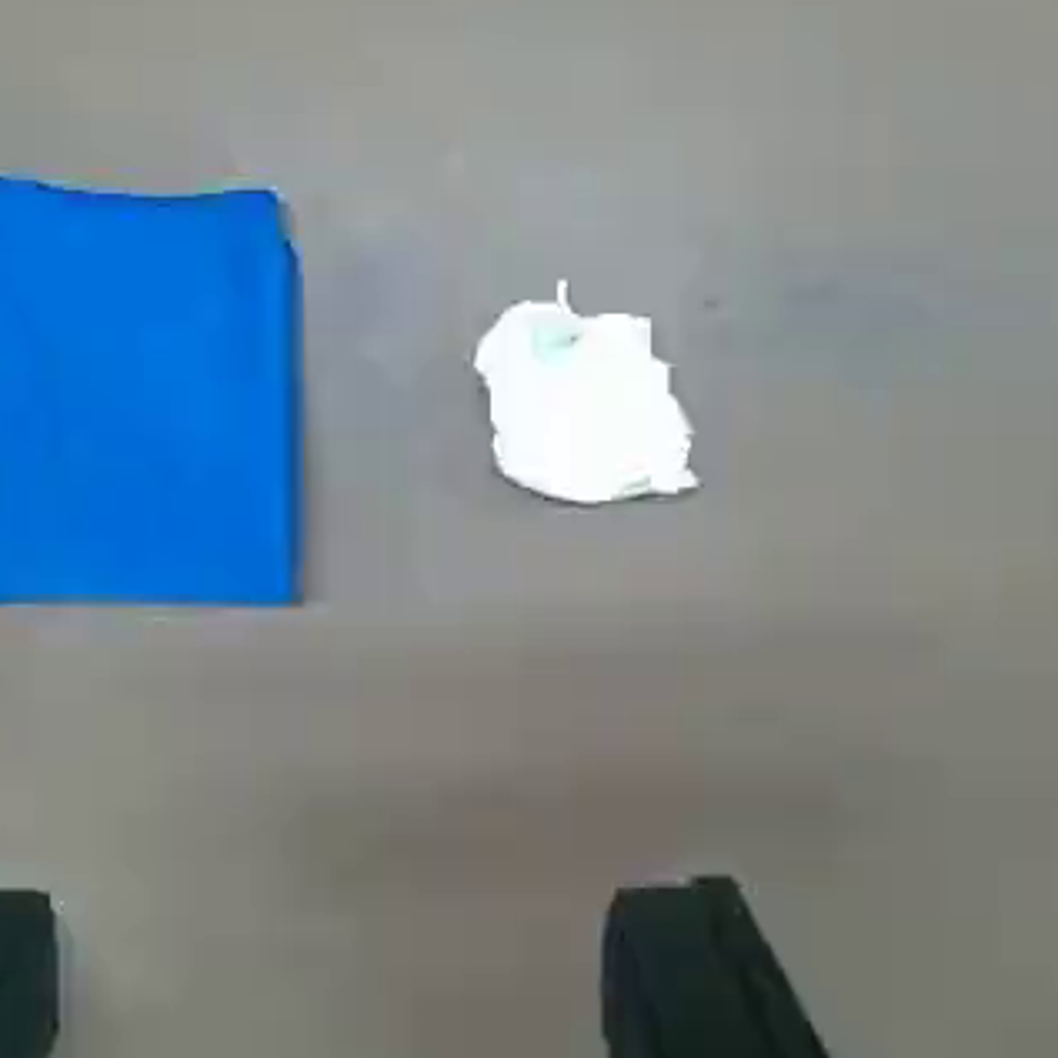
> With the gripper opened to 160 mm, will the tissue located at 585,402 fit between the fingers? (yes/no)
Yes.
